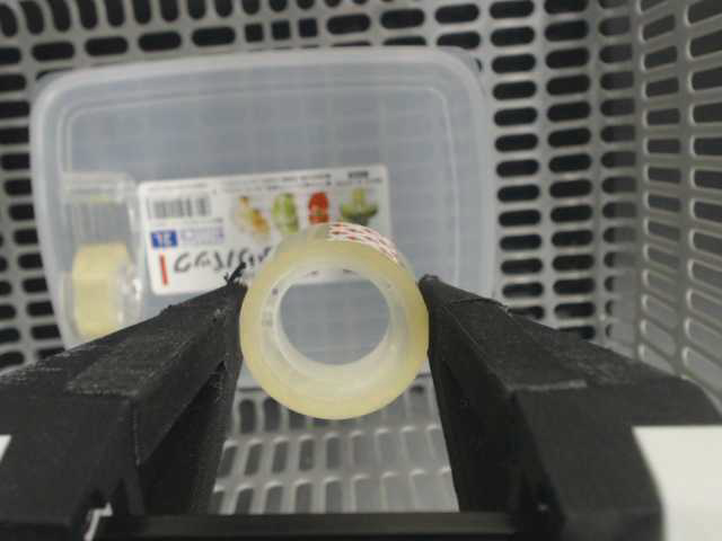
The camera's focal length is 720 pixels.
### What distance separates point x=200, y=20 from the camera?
Around 34.7cm

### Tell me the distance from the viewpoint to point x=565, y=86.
Around 39.1cm

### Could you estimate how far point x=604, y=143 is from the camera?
Around 39.4cm

